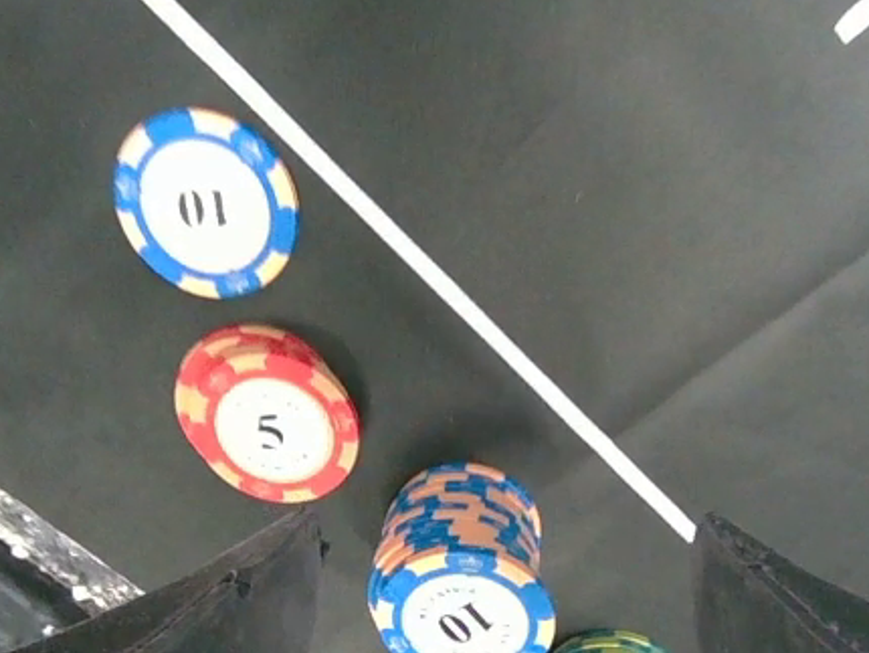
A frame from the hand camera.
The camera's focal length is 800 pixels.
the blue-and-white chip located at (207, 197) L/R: left
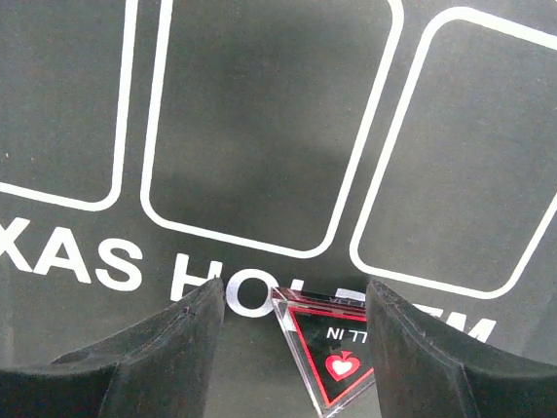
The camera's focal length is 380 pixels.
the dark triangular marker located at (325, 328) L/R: right
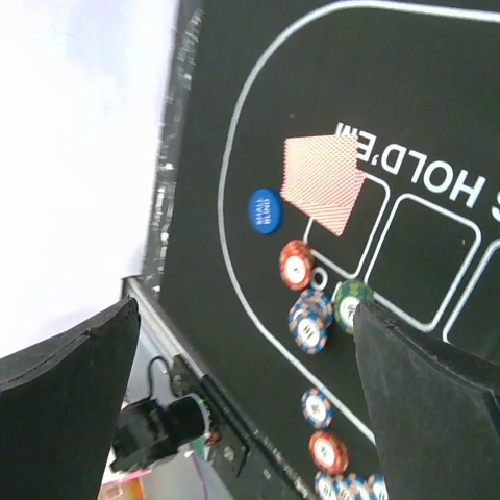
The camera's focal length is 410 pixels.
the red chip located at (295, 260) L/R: right
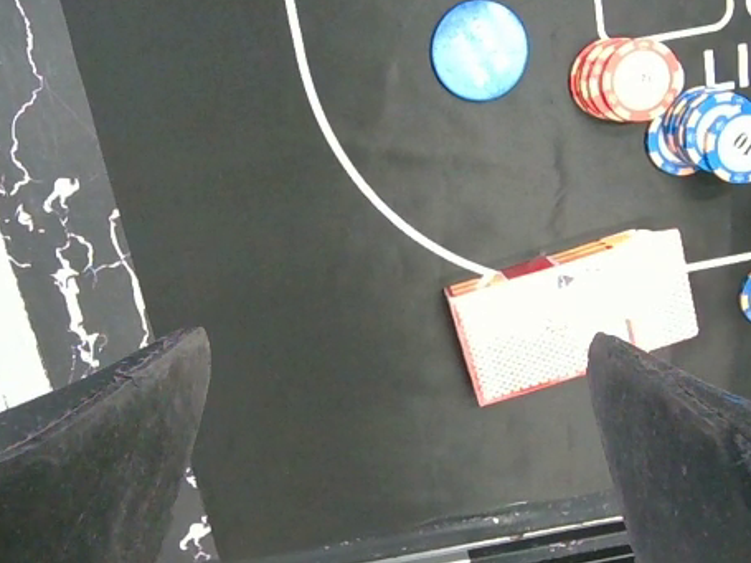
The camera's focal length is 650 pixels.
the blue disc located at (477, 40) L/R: right
